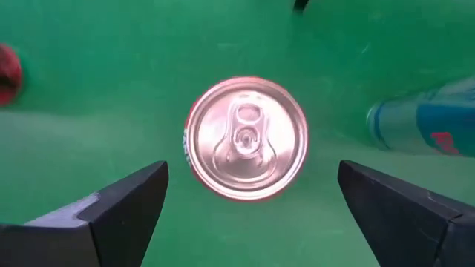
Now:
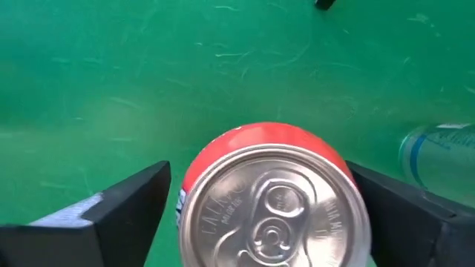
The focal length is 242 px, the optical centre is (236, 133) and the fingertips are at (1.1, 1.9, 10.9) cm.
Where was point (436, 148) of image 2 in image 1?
[391, 110]
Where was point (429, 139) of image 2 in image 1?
[386, 105]
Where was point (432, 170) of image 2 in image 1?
[390, 129]
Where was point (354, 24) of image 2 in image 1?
[324, 22]
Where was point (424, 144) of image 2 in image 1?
[383, 108]
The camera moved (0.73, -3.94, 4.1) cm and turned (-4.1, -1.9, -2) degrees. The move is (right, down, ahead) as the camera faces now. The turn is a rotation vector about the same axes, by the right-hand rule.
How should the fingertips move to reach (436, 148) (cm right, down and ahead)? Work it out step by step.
In image 1: (391, 110)
Lens distortion: small
With the camera's turn undone = (391, 110) rotated by (4.1, 1.9, 2) degrees = (405, 97)
Shift in y = 97 - 148 = -51 px
Pixels from centre = 97 - 133 = -36 px
Depth = (focal length * move down - pixels from centre * move ahead) / shift = (242 * (-3.94) - (-36) * 4.1) / (-51) = (-953.48 - (-147.6)) / (-51) = -805.88 / (-51) = 15.8 cm
Right of the camera = (x - centre x) * depth / focal length = (436 - 236) * 15.8 / 242 = 13.1 cm
Down from the camera = (y - centre y) * depth / focal length = (148 - 133) * 15.8 / 242 = 1.0 cm
Offset = (right, down, depth) - fingertips = (13.1, 1.0, 15.8) - (1.1, 1.9, 10.9) = (12.0, -0.9, 4.9) cm
Would closing now pinch that exact spot? no
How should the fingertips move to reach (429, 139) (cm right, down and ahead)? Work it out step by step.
In image 1: (386, 105)
Lens distortion: small
With the camera's turn undone = (386, 105) rotated by (4.1, 1.9, 2) degrees = (400, 92)
Shift in y = 92 - 139 = -47 px
Pixels from centre = 92 - 133 = -41 px
Depth = (focal length * move down - pixels from centre * move ahead) / shift = (242 * (-3.94) - (-41) * 4.1) / (-47) = (-953.48 - (-168.1)) / (-47) = -785.38 / (-47) = 16.7 cm
Right of the camera ~ 13.5 cm
Down from the camera ~ 0.4 cm
Offset = (right, down, depth) - fingertips = (13.5, 0.4, 16.7) - (1.1, 1.9, 10.9) = (12.4, -1.5, 5.8) cm
Would closing now pinch that exact spot? no
